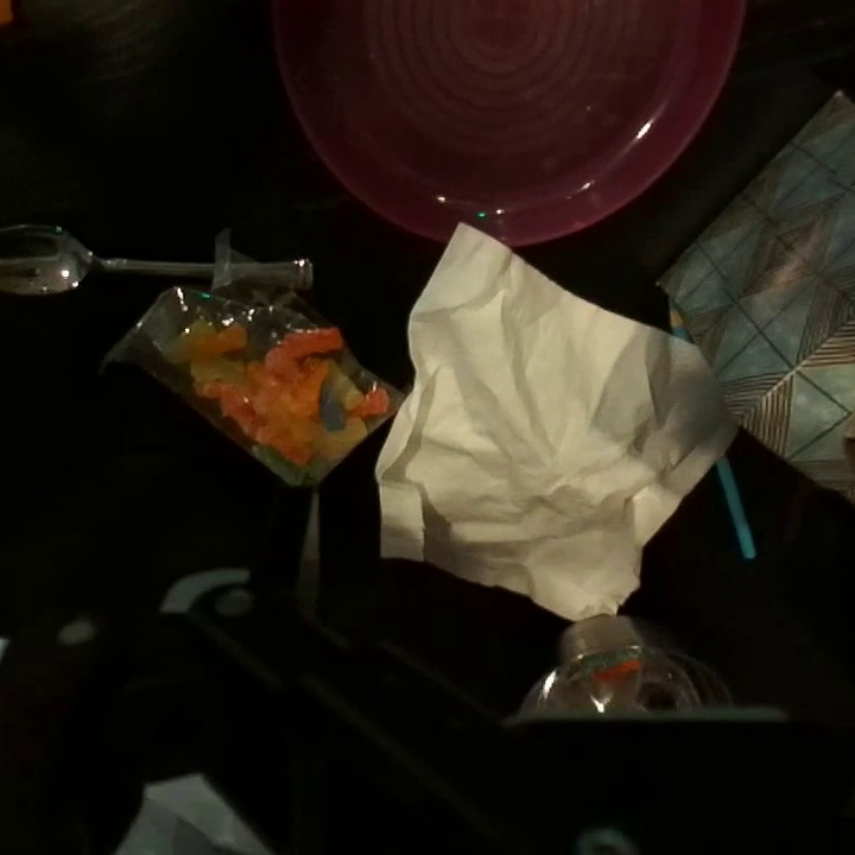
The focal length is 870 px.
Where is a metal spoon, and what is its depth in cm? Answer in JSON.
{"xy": [25, 259], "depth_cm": 40.7}
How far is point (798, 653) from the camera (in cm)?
52.2
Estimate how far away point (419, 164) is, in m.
0.389
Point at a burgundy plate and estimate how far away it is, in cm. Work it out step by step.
Pixel: (500, 114)
Edges: (301, 122), (701, 122)
Apparent size = 701 - 301 = 400 px
True size ≈ 16.5 cm
Distance = focal length · true size / apparent size = 870 · 16.5 / 400 = 35.9 cm
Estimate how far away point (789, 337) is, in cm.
30.1
